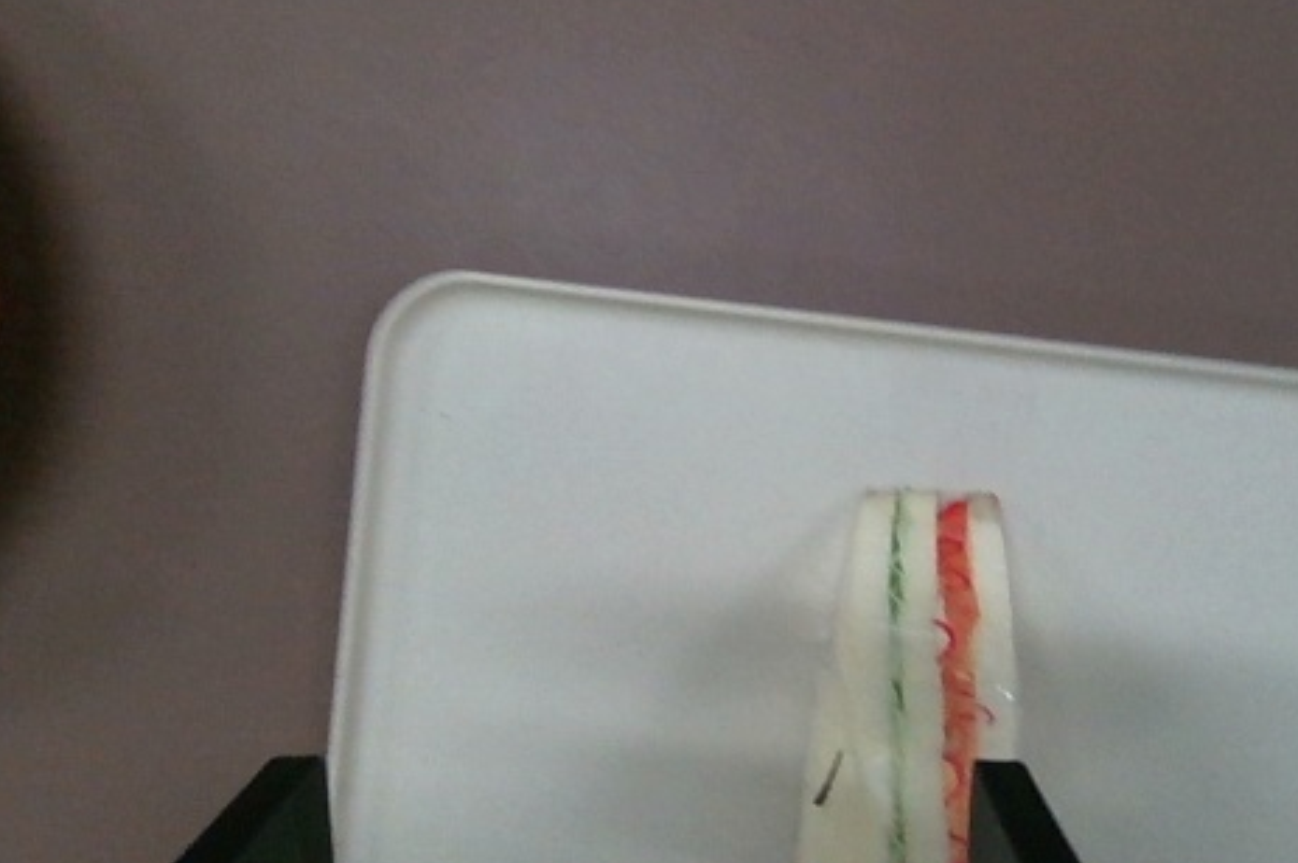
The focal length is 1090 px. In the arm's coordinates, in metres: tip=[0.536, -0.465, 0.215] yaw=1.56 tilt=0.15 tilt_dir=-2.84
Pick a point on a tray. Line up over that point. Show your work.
Tray: pixel (609, 480)
Where the gripper would land: (731, 563)
Gap right in the picture ≈ -0.042 m
Gap up in the picture ≈ 0.030 m
Picture right, in the arm's axes = (cos(yaw), sin(yaw)) = (cos(1.56), sin(1.56)) = (0.011, 1.000)
Picture up, in the arm's axes = (-sin(yaw), cos(yaw)) = (-1.000, 0.011)
Move = gap right × picture right + gap up × picture up = -0.042 × (0.011, 1.000) + 0.030 × (-1.000, 0.011) = (-0.030, -0.042) m
Goal = tip + move = (0.536, -0.465) + (-0.030, -0.042) = (0.506, -0.507) m
Length of the move = √((-0.030)² + (-0.042)²) = 0.052 m
Lined up before the move (within 0.02 m)? 0.052 ≥ 0.02, so no
